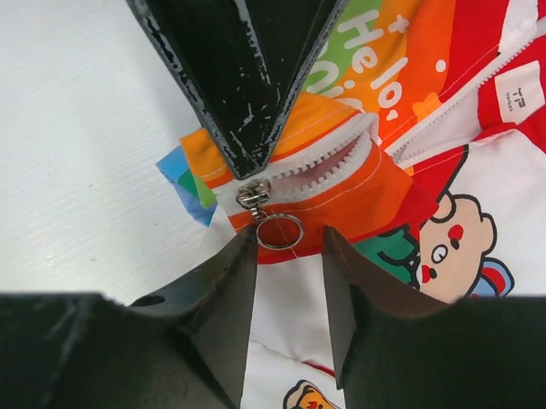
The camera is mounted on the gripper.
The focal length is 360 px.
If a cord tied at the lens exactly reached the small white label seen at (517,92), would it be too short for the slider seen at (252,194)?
No
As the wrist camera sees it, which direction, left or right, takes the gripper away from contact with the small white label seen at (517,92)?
Left
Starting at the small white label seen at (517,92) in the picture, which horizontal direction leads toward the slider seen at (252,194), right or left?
Left
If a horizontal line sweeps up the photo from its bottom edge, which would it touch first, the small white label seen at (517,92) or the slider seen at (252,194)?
The slider
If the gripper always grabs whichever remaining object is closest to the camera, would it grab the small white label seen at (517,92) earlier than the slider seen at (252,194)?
No
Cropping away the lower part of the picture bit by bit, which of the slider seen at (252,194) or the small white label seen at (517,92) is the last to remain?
The small white label
